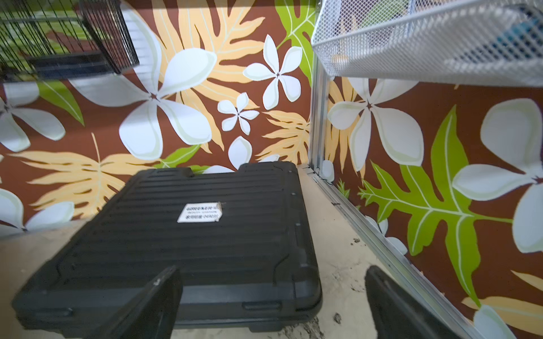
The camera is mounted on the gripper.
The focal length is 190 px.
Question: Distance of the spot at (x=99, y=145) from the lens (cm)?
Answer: 40.4

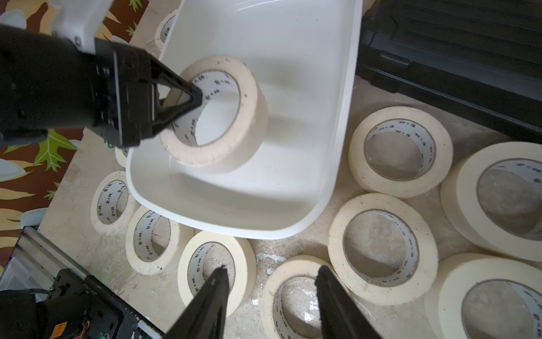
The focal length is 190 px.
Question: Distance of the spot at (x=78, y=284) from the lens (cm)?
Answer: 37.6

